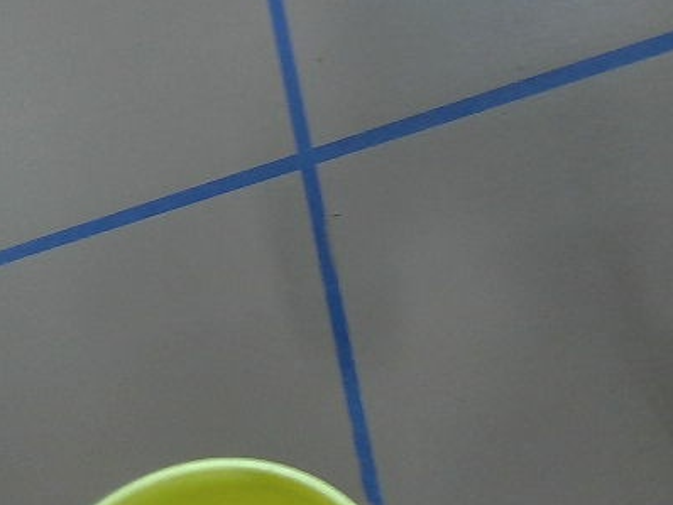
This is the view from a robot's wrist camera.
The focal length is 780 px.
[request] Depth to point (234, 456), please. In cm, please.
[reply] about 47 cm
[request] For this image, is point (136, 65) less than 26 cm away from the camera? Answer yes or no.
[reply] no
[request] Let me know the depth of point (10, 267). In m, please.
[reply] about 0.53 m
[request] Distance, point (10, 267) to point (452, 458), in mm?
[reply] about 320 mm
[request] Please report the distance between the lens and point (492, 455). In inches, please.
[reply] about 17 in
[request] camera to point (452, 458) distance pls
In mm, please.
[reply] about 427 mm
